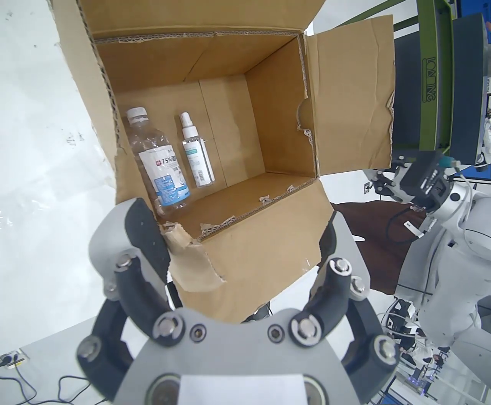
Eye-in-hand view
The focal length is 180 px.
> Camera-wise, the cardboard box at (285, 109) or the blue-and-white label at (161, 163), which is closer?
the blue-and-white label
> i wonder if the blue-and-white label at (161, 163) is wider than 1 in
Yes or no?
yes
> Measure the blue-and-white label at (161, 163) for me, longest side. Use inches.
3.5 in
